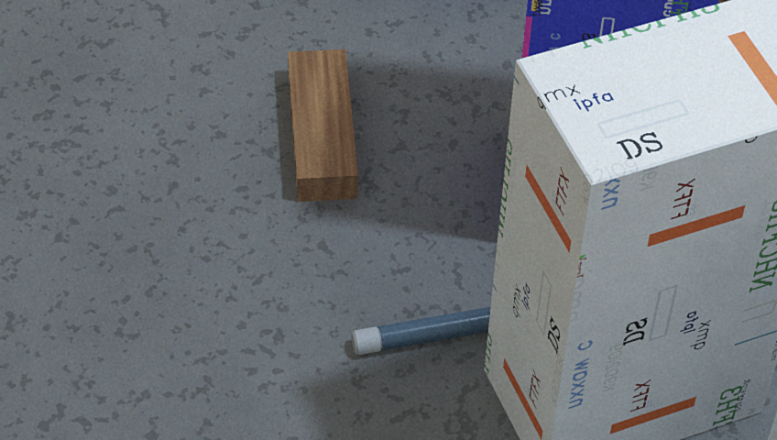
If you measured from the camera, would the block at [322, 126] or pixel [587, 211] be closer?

Looks like pixel [587, 211].

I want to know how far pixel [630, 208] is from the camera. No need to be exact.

63 cm, roughly.

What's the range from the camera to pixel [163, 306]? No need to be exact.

Approximately 80 cm.

